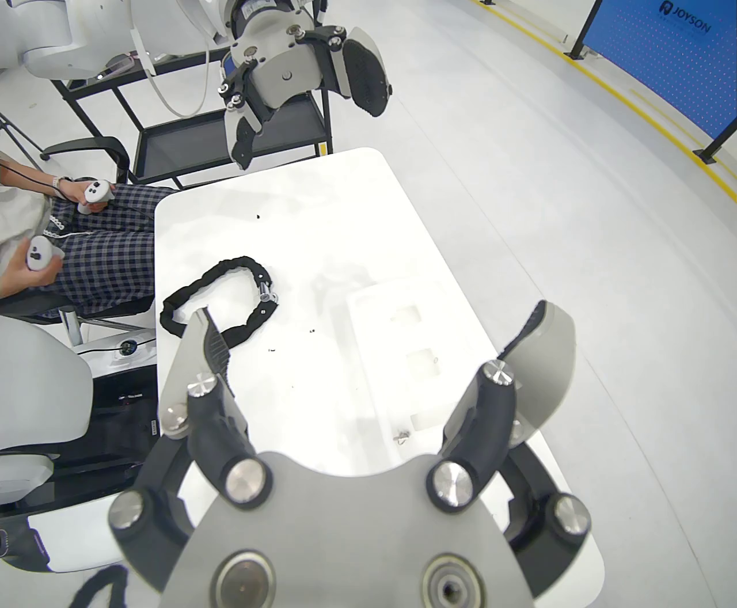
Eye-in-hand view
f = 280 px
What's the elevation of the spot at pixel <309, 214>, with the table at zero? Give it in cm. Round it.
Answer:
0 centimetres
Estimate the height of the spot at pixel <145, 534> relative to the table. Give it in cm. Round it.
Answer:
43 centimetres
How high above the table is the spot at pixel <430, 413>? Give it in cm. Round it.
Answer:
3 centimetres
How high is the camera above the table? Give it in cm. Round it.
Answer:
50 centimetres
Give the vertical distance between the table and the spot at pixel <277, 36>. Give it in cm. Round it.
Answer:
41 centimetres
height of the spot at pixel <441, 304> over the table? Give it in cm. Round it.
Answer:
3 centimetres
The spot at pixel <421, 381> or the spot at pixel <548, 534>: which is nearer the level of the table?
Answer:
The spot at pixel <421, 381>
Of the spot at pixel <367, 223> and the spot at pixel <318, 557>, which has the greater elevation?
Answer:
The spot at pixel <318, 557>
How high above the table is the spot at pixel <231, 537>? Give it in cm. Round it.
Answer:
44 centimetres
